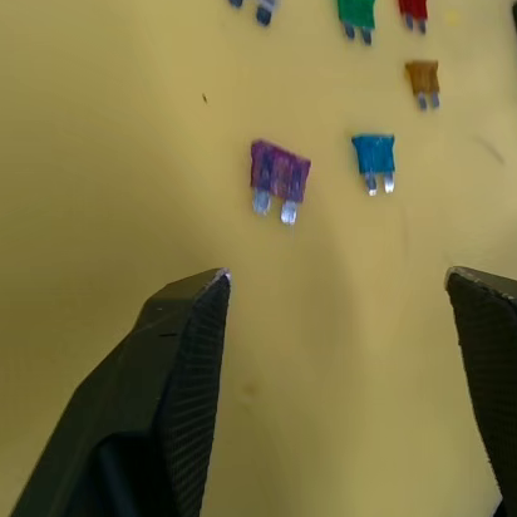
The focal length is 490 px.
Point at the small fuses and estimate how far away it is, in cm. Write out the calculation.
Position in the image: (374, 156)
Edges: (373, 134), (373, 195)
Span in the image = 195 - 134 = 61 px
Real span ≈ 2.1 cm
Depth = focal length · real span / span in the image = 490 · 2.1 / 61 = 16.9 cm
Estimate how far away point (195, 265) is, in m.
0.11
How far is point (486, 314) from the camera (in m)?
0.08
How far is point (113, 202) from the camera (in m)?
0.10
